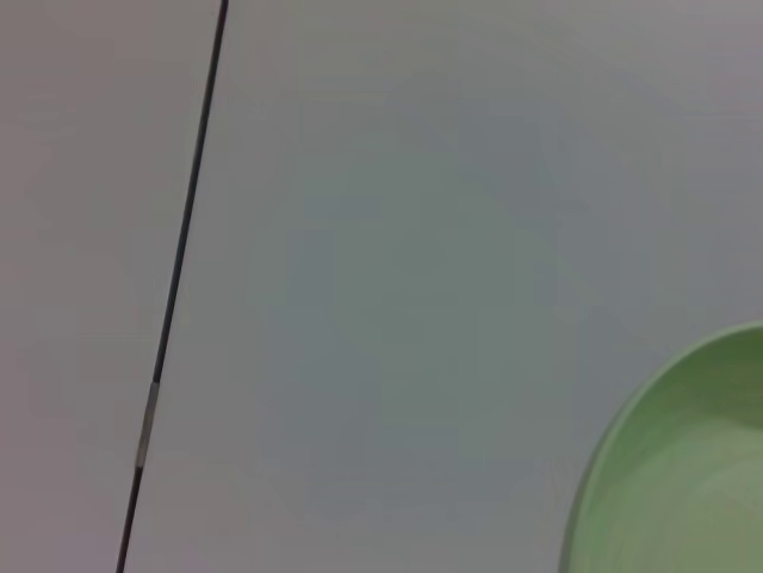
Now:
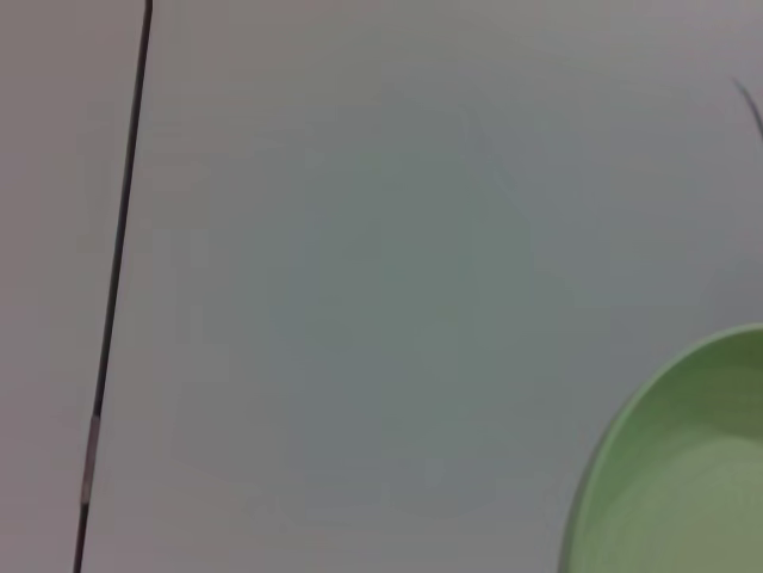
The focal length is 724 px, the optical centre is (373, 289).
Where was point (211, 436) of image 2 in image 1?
[262, 412]
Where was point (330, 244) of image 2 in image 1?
[387, 233]
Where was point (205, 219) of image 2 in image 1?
[268, 201]
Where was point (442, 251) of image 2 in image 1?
[496, 246]
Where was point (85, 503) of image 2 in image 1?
[139, 467]
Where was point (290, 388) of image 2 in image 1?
[340, 371]
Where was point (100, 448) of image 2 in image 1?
[157, 415]
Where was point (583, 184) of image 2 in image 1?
[641, 188]
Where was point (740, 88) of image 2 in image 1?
out of view
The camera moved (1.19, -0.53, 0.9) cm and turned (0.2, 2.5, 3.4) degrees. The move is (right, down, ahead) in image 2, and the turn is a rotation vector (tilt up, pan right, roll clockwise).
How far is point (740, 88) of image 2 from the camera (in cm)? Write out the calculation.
Same point in image 1: out of view, so can't triangulate
Depth ≈ 49.4 cm
